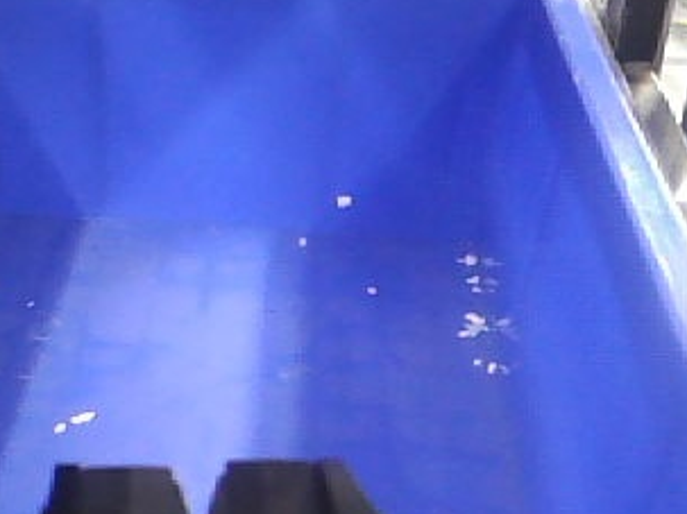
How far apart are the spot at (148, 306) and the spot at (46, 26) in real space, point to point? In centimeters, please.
17.0 centimeters

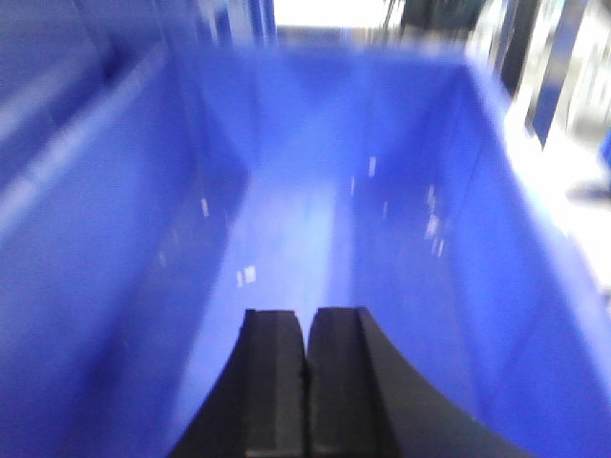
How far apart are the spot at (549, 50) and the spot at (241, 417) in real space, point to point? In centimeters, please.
85.5 centimeters

